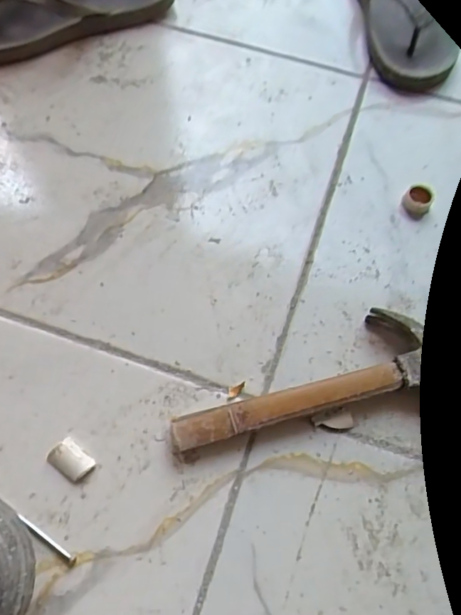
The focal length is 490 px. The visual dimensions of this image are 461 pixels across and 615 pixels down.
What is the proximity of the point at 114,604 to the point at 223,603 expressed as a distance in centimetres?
7.2

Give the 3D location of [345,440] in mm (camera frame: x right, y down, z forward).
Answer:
(88, 102, 376)

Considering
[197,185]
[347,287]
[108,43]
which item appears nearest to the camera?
[347,287]

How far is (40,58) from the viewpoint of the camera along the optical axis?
54.1cm

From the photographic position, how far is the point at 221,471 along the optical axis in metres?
0.364

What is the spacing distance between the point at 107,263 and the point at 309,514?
0.873ft

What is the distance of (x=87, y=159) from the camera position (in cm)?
48.9

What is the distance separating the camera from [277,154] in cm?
49.3

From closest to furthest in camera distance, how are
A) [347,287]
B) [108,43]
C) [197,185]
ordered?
[347,287] → [197,185] → [108,43]

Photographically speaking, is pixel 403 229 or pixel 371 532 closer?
pixel 371 532

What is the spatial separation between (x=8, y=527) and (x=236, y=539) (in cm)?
15.1

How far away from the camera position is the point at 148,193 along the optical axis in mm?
471

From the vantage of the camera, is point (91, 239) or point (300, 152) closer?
point (91, 239)

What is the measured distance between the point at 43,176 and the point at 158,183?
11.2cm

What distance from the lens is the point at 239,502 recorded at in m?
0.353

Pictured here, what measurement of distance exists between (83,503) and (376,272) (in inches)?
12.05

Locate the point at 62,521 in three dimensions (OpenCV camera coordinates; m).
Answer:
(-0.118, 0.151, 0.344)

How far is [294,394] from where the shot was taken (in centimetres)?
37.3

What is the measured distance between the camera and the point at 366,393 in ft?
1.232

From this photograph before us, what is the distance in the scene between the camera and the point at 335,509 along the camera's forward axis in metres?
0.353

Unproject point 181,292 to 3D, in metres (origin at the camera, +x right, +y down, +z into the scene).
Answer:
(-0.043, -0.013, 0.428)

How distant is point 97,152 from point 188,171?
0.095 m

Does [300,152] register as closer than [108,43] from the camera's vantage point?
Yes
